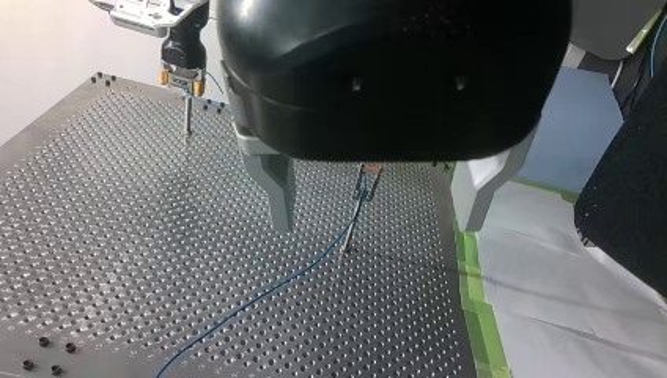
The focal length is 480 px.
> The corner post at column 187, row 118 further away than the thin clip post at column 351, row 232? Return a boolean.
True
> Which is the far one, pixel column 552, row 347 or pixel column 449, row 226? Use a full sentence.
Of pixel column 552, row 347 and pixel column 449, row 226, the camera is farther from pixel column 449, row 226.
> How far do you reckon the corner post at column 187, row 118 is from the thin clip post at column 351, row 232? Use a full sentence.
The segment joining the corner post at column 187, row 118 and the thin clip post at column 351, row 232 has a length of 41.7 cm.
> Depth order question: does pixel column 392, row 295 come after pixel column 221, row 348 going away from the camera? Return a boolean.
True
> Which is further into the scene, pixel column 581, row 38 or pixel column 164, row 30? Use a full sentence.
Of pixel column 581, row 38 and pixel column 164, row 30, the one with the larger depth is pixel column 581, row 38.
